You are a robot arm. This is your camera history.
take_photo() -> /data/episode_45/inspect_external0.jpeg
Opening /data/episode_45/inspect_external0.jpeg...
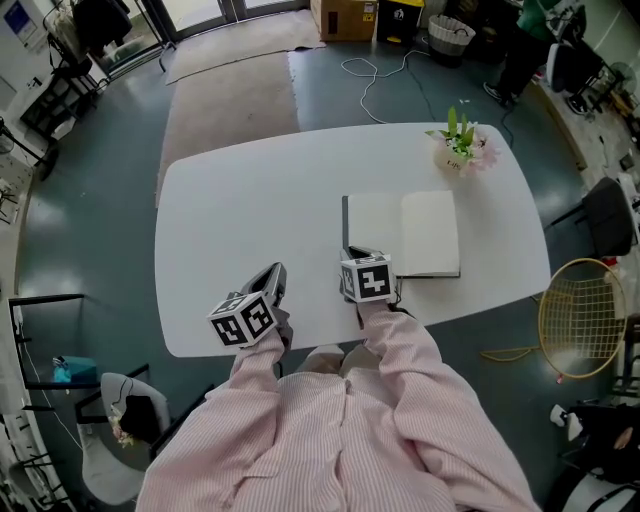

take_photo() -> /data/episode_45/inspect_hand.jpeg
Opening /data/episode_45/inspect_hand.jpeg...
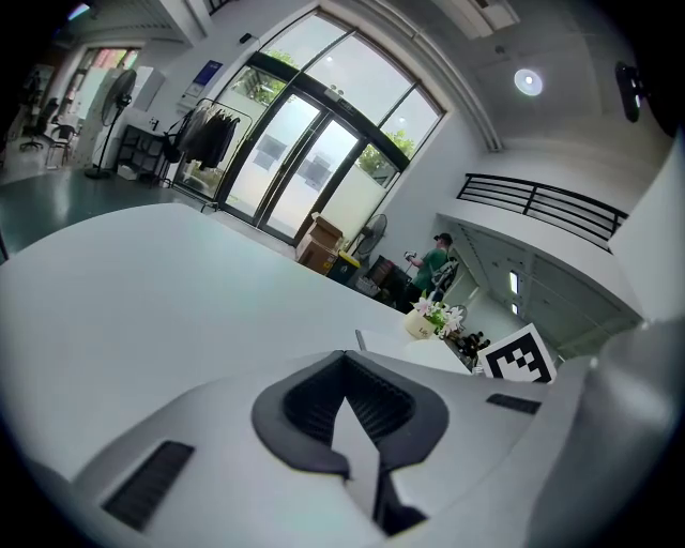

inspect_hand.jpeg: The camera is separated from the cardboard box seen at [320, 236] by 2.55 m.
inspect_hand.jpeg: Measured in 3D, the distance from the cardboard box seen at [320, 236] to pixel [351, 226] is 0.84 m.
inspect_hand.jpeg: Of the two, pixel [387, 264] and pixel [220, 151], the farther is pixel [387, 264].
